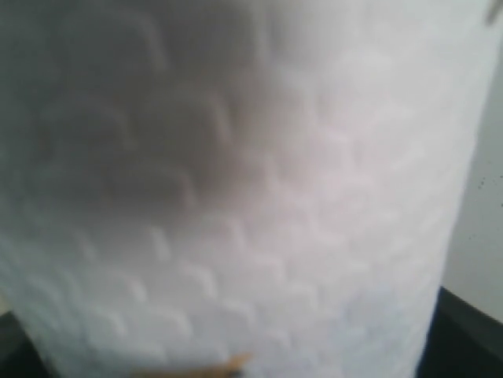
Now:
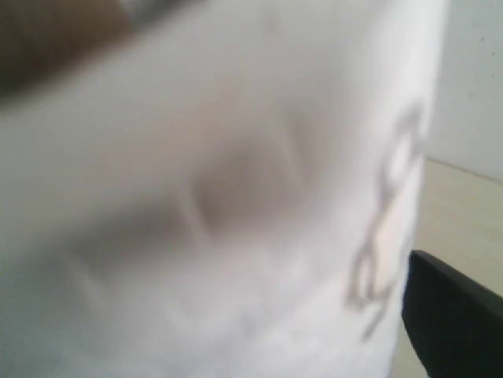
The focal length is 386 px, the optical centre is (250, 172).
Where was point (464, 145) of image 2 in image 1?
out of view
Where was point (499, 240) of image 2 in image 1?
out of view
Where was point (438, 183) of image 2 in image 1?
out of view
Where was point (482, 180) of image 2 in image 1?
out of view
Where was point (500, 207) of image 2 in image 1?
out of view
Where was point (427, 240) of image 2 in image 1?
out of view
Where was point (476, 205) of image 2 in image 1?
out of view
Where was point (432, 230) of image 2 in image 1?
out of view
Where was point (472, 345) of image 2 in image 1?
on the gripper
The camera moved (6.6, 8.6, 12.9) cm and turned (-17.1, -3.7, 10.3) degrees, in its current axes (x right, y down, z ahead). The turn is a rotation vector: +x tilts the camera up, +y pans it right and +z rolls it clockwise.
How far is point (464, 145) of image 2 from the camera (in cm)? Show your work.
In image 1: out of view, so can't triangulate
Estimated depth ≈ 34.7 cm
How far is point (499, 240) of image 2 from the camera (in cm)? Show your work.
In image 1: out of view, so can't triangulate
Estimated depth ≈ 30.6 cm
